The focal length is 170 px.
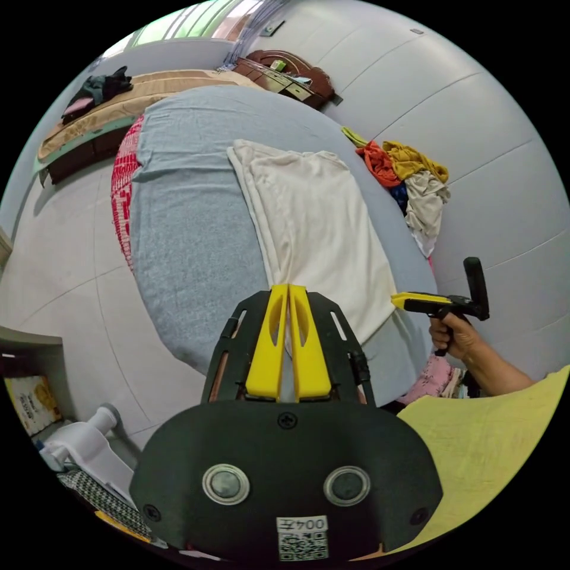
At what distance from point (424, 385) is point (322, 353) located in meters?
1.568

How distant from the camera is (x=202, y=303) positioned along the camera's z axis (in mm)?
189

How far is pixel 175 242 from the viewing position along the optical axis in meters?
0.187

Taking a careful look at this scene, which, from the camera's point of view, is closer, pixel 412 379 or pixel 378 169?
pixel 412 379

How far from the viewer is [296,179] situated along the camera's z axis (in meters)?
0.315

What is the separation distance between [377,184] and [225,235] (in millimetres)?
881

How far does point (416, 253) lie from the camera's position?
0.717m

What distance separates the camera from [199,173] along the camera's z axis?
22.6 centimetres

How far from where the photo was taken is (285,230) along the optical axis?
0.854 ft

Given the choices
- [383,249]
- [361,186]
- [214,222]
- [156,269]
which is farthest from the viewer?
[361,186]

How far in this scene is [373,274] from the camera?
37.0 cm

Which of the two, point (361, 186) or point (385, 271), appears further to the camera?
point (361, 186)

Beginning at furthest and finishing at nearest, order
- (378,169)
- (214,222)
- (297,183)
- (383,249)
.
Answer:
1. (378,169)
2. (383,249)
3. (297,183)
4. (214,222)

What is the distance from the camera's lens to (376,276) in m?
0.376

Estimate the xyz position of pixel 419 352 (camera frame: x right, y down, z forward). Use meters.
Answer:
(0.482, 0.224, 0.472)

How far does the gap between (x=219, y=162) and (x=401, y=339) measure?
0.623 meters

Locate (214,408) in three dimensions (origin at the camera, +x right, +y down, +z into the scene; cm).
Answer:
(-2.6, 4.2, 4.7)

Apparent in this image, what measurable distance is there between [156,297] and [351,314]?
11.75 inches

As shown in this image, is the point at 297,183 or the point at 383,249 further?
the point at 383,249

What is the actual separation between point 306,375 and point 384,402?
1.356 ft

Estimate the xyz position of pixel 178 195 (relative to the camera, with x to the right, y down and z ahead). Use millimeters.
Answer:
(-167, -146, 200)

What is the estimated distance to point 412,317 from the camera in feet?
1.593
